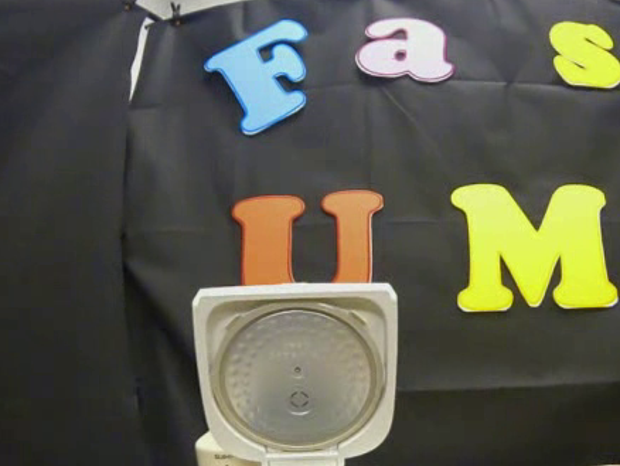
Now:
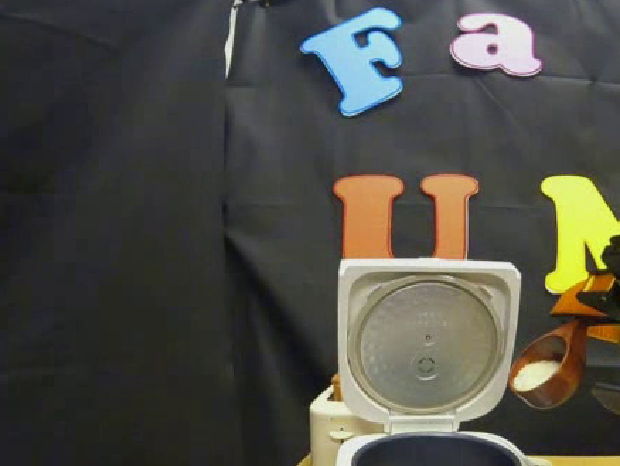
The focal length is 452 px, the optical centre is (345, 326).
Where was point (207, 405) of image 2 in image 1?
[113, 439]
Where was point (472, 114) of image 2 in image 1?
[377, 125]
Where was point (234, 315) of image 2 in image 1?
[137, 345]
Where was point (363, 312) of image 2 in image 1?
[223, 345]
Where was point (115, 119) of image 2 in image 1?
[12, 149]
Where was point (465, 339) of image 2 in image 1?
[339, 369]
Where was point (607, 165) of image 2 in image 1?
[524, 170]
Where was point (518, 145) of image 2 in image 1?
[427, 155]
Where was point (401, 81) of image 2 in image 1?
[304, 95]
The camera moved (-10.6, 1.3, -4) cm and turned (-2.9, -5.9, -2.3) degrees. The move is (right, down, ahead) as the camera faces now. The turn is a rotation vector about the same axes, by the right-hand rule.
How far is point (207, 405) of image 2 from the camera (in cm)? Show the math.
In image 1: (113, 439)
Lens distortion: too large to triangulate
Depth ≈ 90.4 cm
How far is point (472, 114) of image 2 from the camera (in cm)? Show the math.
In image 1: (377, 125)
Lens distortion: too large to triangulate
Depth ≈ 86.1 cm
